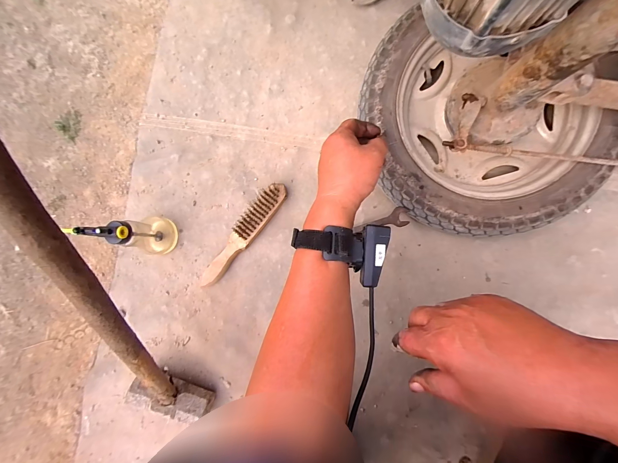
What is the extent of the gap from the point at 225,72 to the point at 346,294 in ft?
1.814

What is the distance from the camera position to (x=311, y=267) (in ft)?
0.887

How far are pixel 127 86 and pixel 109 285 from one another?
0.432 m

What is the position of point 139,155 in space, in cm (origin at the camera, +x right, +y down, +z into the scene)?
(-36.4, -16.3, 58.5)

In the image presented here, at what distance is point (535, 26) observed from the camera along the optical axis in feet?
0.826

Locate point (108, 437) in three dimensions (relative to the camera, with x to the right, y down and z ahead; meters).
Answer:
(-0.416, 0.427, 0.566)

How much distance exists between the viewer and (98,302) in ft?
0.862

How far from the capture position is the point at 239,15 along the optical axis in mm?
590

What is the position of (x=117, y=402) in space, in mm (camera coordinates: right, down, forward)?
(-398, 355, 566)

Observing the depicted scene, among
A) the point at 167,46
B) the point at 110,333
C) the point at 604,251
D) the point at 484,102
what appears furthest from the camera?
the point at 167,46

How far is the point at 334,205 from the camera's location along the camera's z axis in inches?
11.24

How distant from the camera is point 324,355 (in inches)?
9.66

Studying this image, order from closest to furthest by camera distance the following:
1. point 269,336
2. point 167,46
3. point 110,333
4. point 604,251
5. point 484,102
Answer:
point 269,336, point 110,333, point 484,102, point 604,251, point 167,46

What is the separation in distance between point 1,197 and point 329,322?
0.828 ft

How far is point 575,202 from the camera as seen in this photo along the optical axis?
1.457 feet

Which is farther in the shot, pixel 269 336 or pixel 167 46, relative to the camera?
pixel 167 46

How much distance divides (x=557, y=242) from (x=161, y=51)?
0.893 metres

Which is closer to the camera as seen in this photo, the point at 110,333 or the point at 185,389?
the point at 110,333

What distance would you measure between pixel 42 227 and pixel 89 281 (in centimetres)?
7.5

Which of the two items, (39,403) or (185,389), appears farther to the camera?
(39,403)

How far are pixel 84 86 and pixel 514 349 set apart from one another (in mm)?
859

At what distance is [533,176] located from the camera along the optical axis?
473mm

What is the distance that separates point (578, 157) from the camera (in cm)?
43.4
